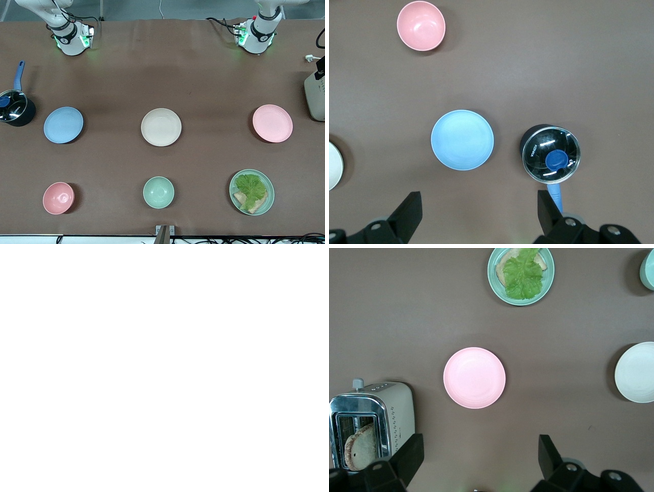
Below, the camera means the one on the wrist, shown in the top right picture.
Question: Find the true width of the blue plate at pixel <463, 140>. Measure in centimeters.
Answer: Approx. 20 cm

